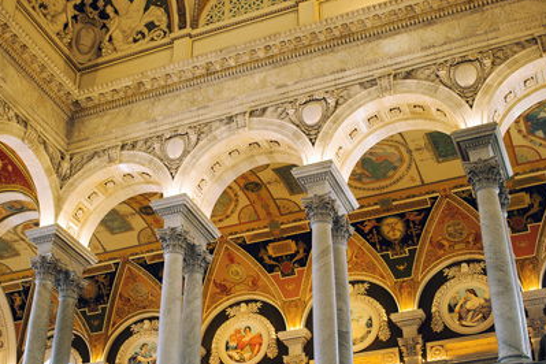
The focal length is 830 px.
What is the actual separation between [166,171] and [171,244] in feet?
5.22

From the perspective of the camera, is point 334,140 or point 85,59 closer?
point 334,140

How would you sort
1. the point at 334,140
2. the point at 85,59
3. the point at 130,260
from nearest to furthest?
1. the point at 334,140
2. the point at 85,59
3. the point at 130,260

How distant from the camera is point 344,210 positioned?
15.4 meters

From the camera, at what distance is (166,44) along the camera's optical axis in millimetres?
18438

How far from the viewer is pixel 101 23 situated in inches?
751

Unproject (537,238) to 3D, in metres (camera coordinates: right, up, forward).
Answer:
(6.04, -1.31, 19.35)

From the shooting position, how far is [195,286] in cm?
1569

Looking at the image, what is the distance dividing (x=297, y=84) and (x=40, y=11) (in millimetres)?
5929

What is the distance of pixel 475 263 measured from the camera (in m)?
19.9

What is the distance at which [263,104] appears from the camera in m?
16.3

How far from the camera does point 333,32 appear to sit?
16.2 metres

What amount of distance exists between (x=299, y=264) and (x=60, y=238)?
22.4 feet

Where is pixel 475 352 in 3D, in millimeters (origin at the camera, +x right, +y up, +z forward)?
(4473, -3771, 18556)

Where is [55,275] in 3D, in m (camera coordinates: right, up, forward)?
(-4.35, -1.87, 16.48)

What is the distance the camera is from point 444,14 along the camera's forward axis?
1568 centimetres

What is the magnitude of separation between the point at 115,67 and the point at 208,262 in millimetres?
5260

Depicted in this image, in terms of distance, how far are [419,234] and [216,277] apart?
5.38 m

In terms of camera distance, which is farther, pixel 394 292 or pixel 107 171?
pixel 394 292

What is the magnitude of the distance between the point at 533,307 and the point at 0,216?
12515 mm

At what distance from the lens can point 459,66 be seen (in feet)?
49.6

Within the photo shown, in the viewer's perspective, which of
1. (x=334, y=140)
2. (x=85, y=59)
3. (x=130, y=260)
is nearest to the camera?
(x=334, y=140)
